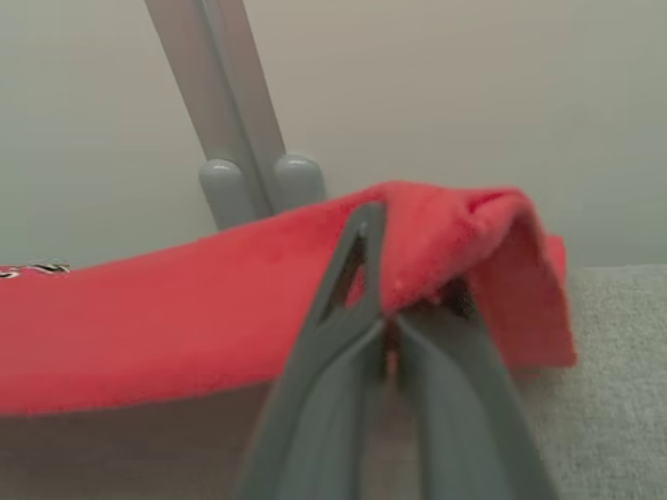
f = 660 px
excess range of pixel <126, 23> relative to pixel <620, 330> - 11.1 in
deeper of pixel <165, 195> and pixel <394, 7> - pixel <165, 195>
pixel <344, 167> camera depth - 21.1 in
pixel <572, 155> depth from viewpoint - 18.9 in
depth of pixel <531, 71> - 17.5 in
